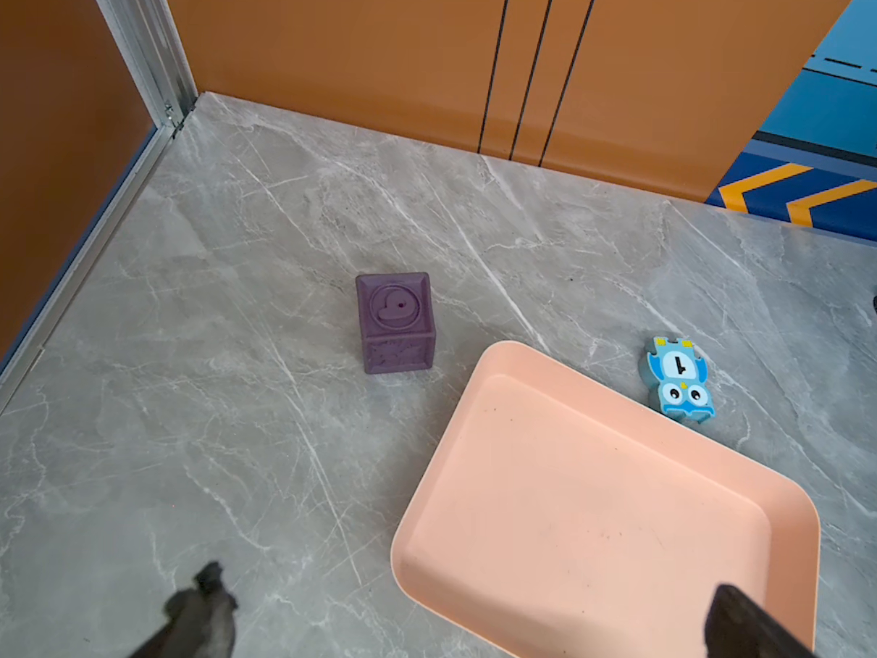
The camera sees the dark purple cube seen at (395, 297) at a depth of 36.6 cm.
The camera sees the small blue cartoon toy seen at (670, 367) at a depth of 41.5 cm.
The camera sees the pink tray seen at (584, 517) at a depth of 36.3 cm.
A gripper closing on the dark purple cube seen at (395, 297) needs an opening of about 5.3 cm.
